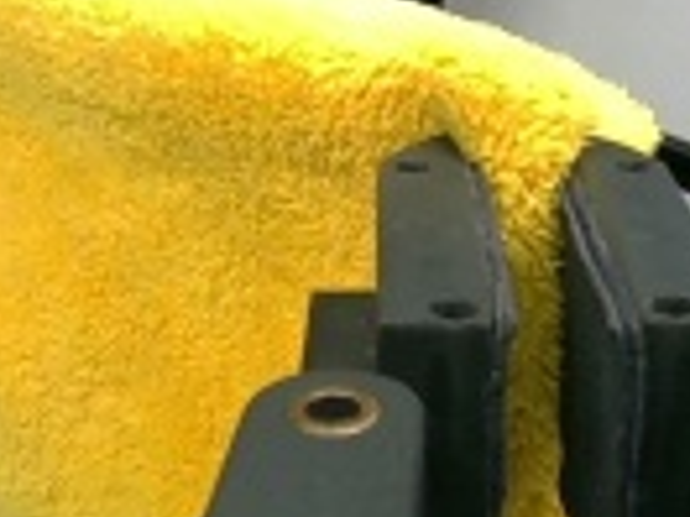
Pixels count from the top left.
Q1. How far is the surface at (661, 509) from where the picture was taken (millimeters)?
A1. 79 millimeters from the camera.

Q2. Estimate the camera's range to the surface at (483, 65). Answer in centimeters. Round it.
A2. I'd say 11 centimeters.

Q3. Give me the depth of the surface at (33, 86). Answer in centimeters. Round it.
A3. About 17 centimeters.

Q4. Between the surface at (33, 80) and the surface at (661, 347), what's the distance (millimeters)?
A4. They're about 117 millimeters apart.

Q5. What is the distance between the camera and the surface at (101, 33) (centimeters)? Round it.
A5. 15 centimeters from the camera.

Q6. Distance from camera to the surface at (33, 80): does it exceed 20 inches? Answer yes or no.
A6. No.

